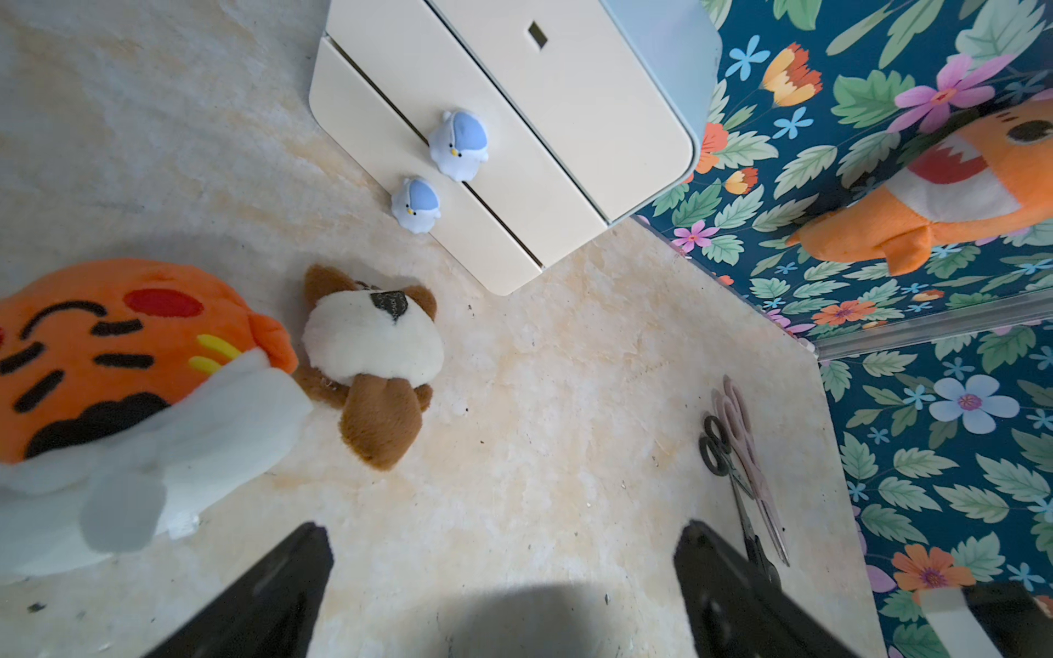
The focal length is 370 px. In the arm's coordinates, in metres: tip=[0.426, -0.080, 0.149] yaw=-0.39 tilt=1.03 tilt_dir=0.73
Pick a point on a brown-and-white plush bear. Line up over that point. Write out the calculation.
Brown-and-white plush bear: at (371, 334)
Spot straight below the gripper: (362, 520)
Gap right in the image: about -0.019 m (measured in the arm's xy plane; from this camera angle, the point appears right of the landing spot)
Gap up in the image: about 0.081 m
Image right, in the arm's axes = (cos(yaw), sin(yaw)) = (cos(-0.39), sin(-0.39)) = (0.925, -0.380)
Image up, in the arm's axes = (-sin(yaw), cos(yaw)) = (0.380, 0.925)
Move = gap right * image right + gap up * image up = -0.019 * (0.925, -0.380) + 0.081 * (0.380, 0.925) = (0.013, 0.082) m
Target = tip + move = (0.426, -0.080) + (0.013, 0.082) = (0.439, 0.002) m
Length of the move = sqrt(0.013^2 + 0.082^2) = 0.083 m
Lined up already (within 0.02 m)? 0.083 >= 0.02, so no
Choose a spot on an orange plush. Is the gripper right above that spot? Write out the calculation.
Orange plush: at (118, 334)
Spot straight below the gripper: (362, 520)
Gap right in the image: about -0.101 m
Gap up in the image: about 0.055 m
Image right, in the arm's axes = (cos(yaw), sin(yaw)) = (cos(-0.39), sin(-0.39)) = (0.925, -0.380)
Image up, in the arm's axes = (-sin(yaw), cos(yaw)) = (0.380, 0.925)
Move = gap right * image right + gap up * image up = -0.101 * (0.925, -0.380) + 0.055 * (0.380, 0.925) = (-0.073, 0.089) m
Target = tip + move = (0.426, -0.080) + (-0.073, 0.089) = (0.353, 0.009) m
Length of the move = sqrt((-0.073)^2 + 0.089^2) = 0.115 m
Lined up (within 0.02 m)? 0.115 >= 0.02, so no
